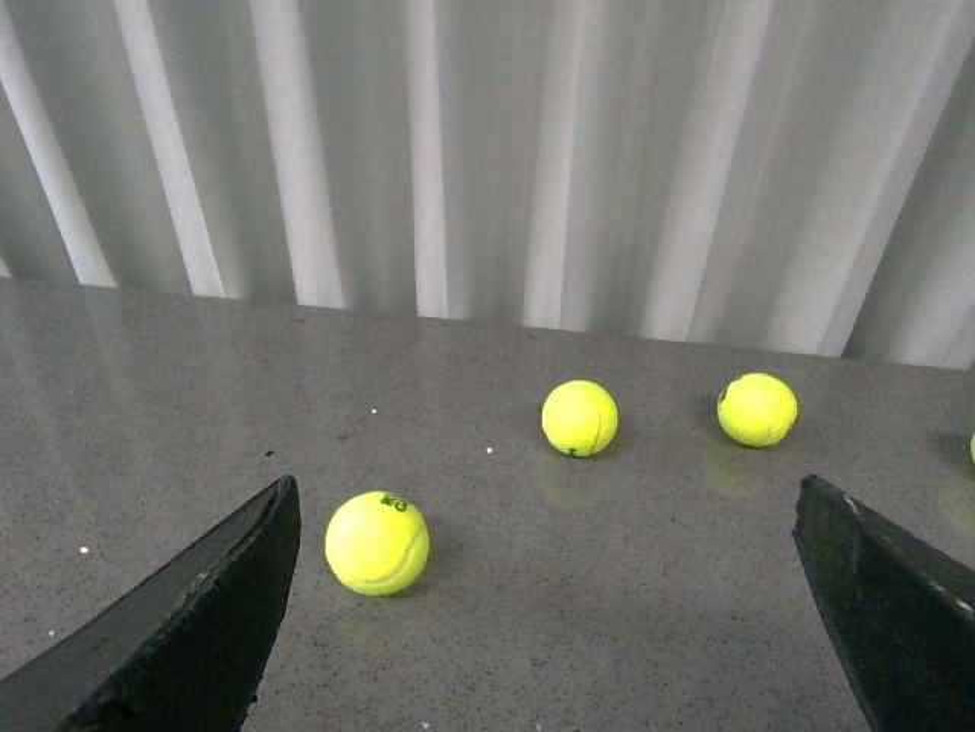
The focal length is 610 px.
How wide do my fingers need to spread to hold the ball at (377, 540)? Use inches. 2.6 inches
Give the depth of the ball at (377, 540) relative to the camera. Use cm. 37.5 centimeters
